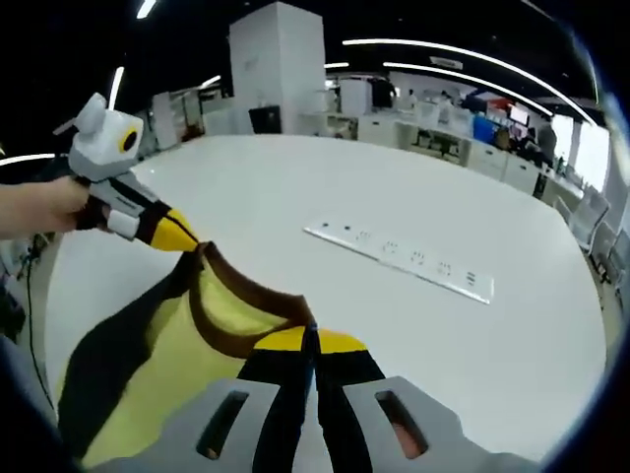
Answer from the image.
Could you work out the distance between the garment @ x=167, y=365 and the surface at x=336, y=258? 0.238 metres
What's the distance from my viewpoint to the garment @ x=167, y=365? 0.141 metres
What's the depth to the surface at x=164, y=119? 4.890 metres
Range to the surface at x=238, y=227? 0.342 metres
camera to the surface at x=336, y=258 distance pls 0.270 metres
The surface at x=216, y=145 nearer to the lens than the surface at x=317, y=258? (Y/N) N
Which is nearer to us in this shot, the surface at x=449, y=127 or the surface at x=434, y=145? the surface at x=449, y=127
